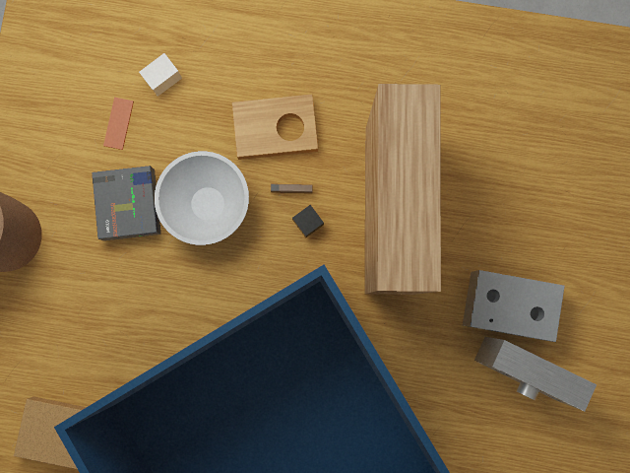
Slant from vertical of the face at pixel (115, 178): 90°
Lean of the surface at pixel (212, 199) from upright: 90°
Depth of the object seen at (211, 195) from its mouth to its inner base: 5.4 centimetres
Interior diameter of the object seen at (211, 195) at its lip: 10.0 centimetres
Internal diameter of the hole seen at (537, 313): 1.7 centimetres
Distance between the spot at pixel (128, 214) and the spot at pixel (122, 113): 13.2 centimetres
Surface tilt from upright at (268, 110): 90°
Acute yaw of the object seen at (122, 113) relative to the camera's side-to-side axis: 79°
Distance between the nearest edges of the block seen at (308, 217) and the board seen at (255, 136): 6.8 centimetres
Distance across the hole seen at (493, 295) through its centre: 1.5 centimetres
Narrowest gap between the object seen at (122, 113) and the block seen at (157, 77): 2.7 centimetres
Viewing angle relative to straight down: 5°
